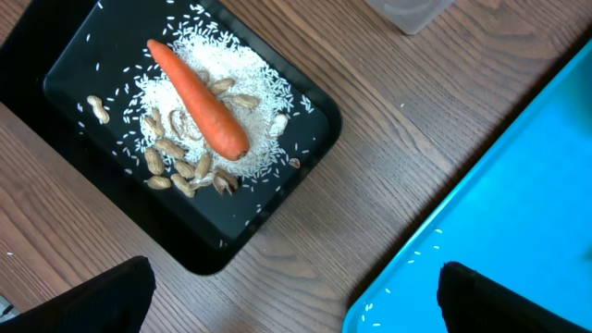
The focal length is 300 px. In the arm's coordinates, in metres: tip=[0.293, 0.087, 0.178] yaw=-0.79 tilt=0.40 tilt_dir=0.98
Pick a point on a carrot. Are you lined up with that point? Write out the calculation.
Carrot: pixel (225, 135)
Going straight down, the gripper lands at: (313, 192)
Error right in the picture: about -0.069 m
Error up in the picture: about 0.050 m
Picture right, in the arm's axes = (cos(yaw), sin(yaw)) = (cos(-0.79), sin(-0.79)) = (0.704, -0.710)
Picture up, in the arm's axes = (-sin(yaw), cos(yaw)) = (0.710, 0.704)
Move = error right * picture right + error up * picture up = -0.069 * (0.704, -0.710) + 0.050 * (0.710, 0.704) = (-0.013, 0.084) m
New position = tip + move = (0.293, 0.087) + (-0.013, 0.084) = (0.280, 0.171) m
Distance to move = sqrt((-0.013)^2 + 0.084^2) = 0.085 m
Lined up (within 0.02 m)? 0.085 >= 0.02, so no
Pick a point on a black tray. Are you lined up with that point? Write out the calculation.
Black tray: pixel (50, 77)
Going straight down, the gripper lands at: (313, 192)
Error right in the picture: about -0.256 m
Error up in the picture: about 0.108 m
Picture right, in the arm's axes = (cos(yaw), sin(yaw)) = (cos(-0.79), sin(-0.79)) = (0.704, -0.710)
Picture up, in the arm's axes = (-sin(yaw), cos(yaw)) = (0.710, 0.704)
Move = error right * picture right + error up * picture up = -0.256 * (0.704, -0.710) + 0.108 * (0.710, 0.704) = (-0.104, 0.258) m
New position = tip + move = (0.293, 0.087) + (-0.104, 0.258) = (0.189, 0.345) m
Distance to move = sqrt((-0.104)^2 + 0.258^2) = 0.278 m
Lined up (within 0.02 m)? 0.278 >= 0.02, so no
